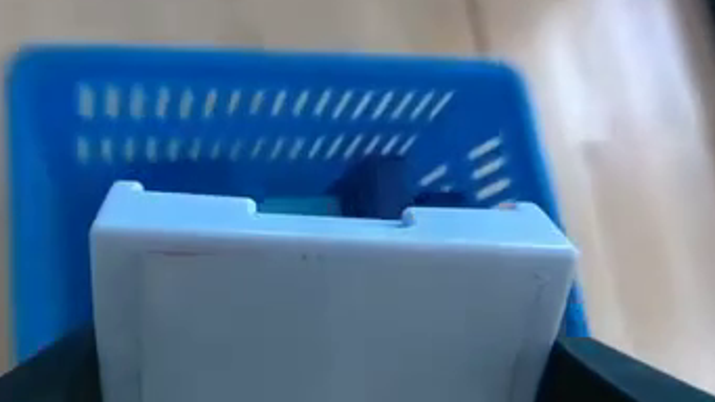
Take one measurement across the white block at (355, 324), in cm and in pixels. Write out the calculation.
True size ≈ 6.0 cm
Opposite edges: (95, 309), (555, 336)
Apparent size = sqrt((555 - 95)^2 + (336 - 309)^2) = 461 px
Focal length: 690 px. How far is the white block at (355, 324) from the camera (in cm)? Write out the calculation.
Depth = focal length * true size / apparent size = 690 * 6.0 / 461 = 9.0 cm
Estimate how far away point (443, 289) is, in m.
0.09
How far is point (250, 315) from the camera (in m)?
0.09
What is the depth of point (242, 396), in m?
0.09
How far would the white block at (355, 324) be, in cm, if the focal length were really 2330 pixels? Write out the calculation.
Depth = focal length * true size / apparent size = 2330 * 6.0 / 461 = 30.3 cm
